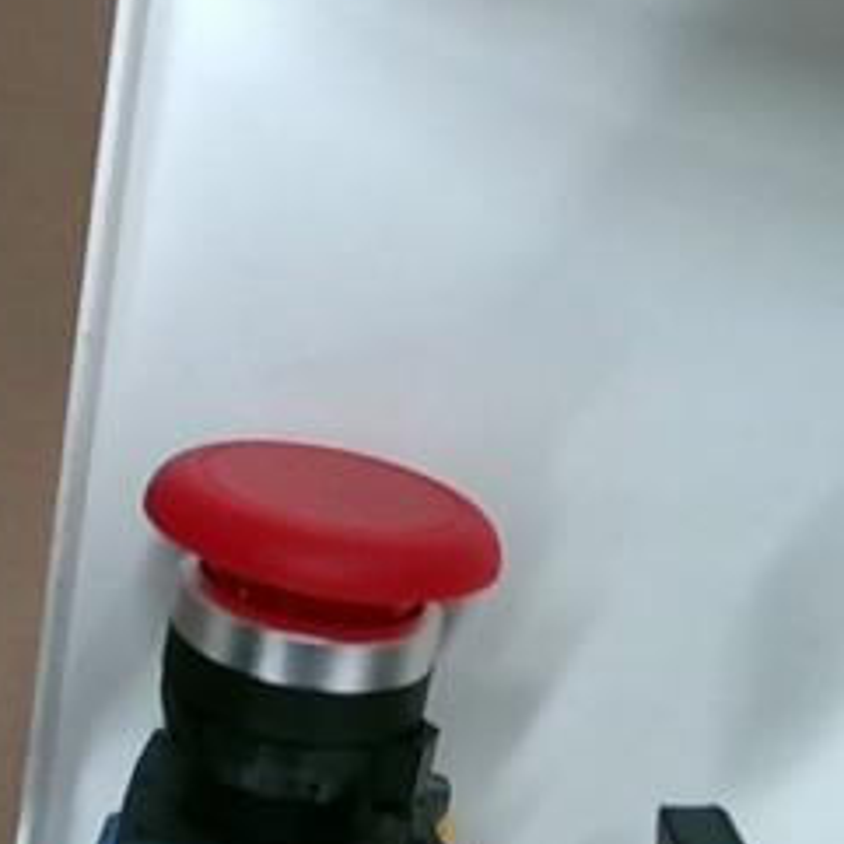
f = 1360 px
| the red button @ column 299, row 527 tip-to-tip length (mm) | 36 |
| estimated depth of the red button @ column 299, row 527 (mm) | 136 |
